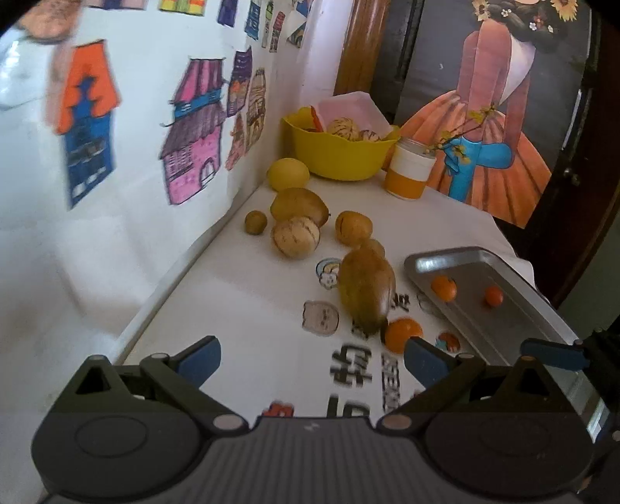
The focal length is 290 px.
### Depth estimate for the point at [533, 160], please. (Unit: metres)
0.690 metres from the camera.

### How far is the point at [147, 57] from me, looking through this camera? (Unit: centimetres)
I'd say 10.5 centimetres.

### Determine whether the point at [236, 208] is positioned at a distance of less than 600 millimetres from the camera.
yes

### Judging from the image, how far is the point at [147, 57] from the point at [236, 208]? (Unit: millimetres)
approx 247 millimetres

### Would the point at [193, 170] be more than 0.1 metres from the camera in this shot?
yes

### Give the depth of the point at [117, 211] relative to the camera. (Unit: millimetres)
I'd say 135 millimetres.

